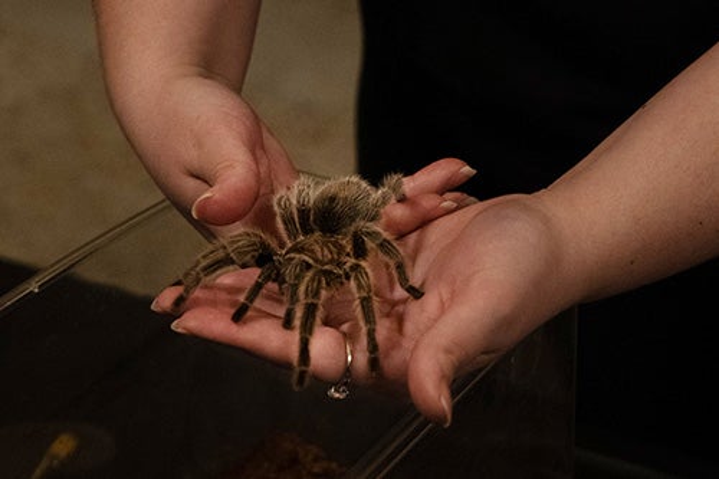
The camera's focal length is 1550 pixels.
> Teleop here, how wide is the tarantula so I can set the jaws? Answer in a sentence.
A grasp on the tarantula requires a jaw opening of about 0.096 meters.
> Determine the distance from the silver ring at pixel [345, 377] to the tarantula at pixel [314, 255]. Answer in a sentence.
The actual distance between the silver ring at pixel [345, 377] and the tarantula at pixel [314, 255] is close to 0.068 meters.
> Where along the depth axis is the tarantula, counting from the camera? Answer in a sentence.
The distance from the camera to the tarantula is 0.587 meters.
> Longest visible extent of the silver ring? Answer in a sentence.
In real life, the silver ring is about 0.022 meters long.
